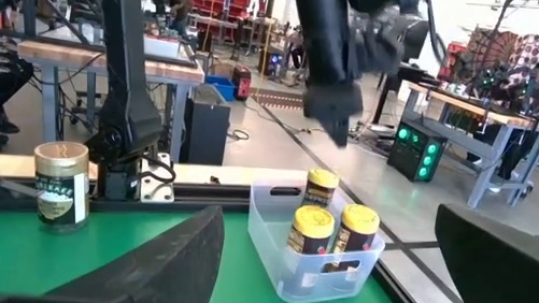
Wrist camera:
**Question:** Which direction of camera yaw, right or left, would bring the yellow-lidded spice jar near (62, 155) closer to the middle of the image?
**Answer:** left

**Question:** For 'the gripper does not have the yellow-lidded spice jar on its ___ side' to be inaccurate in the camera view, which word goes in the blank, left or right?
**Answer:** left

